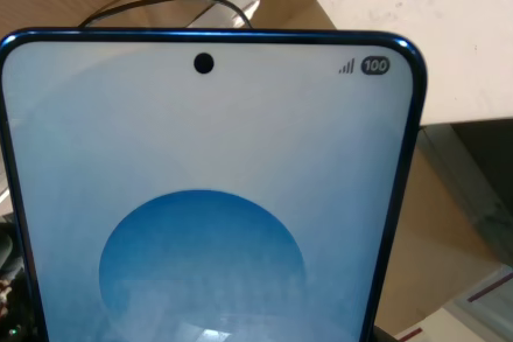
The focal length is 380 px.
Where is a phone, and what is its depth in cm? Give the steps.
Position in the image: (208, 146)
Edge pixels: (18, 223), (395, 227)
Apparent span = √((395 - 18)² + (227 - 223)²) = 377 px
Real span ≈ 7.8 cm
Depth = focal length × real span / apparent span = 380 × 7.8 / 377 = 7.9 cm
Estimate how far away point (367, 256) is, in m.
0.080
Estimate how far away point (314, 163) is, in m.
0.074
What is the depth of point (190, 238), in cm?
8.0
